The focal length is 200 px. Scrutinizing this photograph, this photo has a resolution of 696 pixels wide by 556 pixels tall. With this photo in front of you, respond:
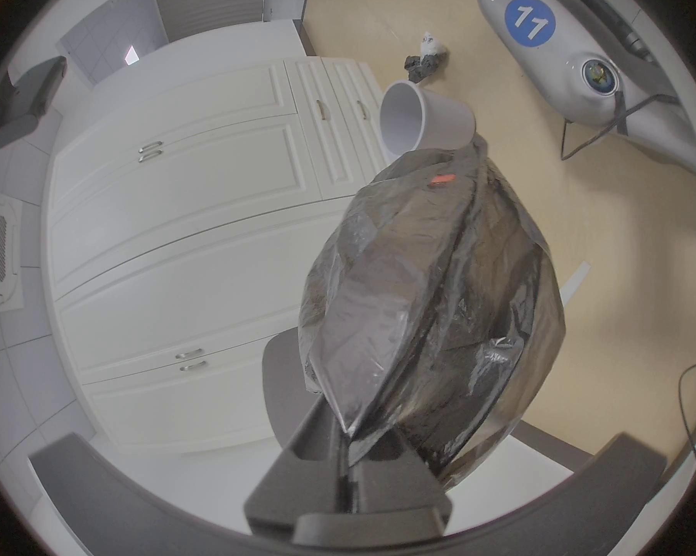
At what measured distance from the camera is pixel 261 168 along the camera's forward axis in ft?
2.018

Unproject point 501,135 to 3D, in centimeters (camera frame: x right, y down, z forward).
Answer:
(43.2, -40.3, 40.1)

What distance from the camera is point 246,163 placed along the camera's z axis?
0.599m

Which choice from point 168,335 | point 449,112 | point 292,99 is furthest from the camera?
point 292,99

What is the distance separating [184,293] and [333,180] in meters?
0.649

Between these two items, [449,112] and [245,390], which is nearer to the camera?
[449,112]

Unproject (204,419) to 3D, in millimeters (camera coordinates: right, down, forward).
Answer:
(-541, 529, 547)

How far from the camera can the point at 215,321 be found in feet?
1.890

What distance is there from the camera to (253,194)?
24.00 inches

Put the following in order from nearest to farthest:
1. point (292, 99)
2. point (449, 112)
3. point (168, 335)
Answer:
point (449, 112), point (168, 335), point (292, 99)

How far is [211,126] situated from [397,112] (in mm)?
680

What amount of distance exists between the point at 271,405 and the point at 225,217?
23.20 inches

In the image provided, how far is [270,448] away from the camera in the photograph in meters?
0.593

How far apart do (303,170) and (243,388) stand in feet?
2.641

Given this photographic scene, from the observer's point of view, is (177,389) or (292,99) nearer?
(177,389)

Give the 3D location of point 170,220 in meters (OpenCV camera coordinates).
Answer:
(-0.603, -0.197, 0.526)

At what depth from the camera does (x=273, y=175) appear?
2.058 feet

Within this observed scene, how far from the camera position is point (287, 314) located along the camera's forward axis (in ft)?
2.115

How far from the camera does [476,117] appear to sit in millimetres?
444

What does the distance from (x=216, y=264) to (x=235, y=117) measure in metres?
0.572

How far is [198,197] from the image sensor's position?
554mm

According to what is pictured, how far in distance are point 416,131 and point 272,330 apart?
2.742 feet
